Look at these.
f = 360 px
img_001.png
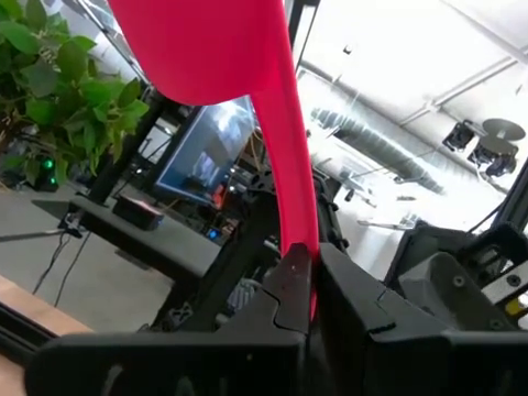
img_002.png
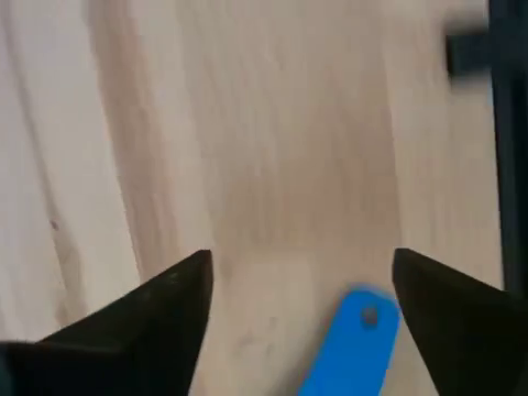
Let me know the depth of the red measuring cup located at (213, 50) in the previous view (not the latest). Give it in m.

0.09 metres

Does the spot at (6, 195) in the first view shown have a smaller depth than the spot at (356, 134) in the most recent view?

no

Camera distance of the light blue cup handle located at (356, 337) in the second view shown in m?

0.19 metres

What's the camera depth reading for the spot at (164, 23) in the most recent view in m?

0.18 metres

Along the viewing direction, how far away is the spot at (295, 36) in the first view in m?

2.47 metres

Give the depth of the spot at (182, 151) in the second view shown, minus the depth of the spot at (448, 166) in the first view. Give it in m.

-4.34 metres

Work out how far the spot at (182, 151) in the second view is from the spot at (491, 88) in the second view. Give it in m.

0.15 metres

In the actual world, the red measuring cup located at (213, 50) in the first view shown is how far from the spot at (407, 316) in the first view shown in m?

0.08 metres

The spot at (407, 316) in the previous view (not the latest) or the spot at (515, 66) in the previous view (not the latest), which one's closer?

the spot at (407, 316) in the previous view (not the latest)

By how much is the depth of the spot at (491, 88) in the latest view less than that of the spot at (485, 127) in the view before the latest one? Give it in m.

3.31 metres

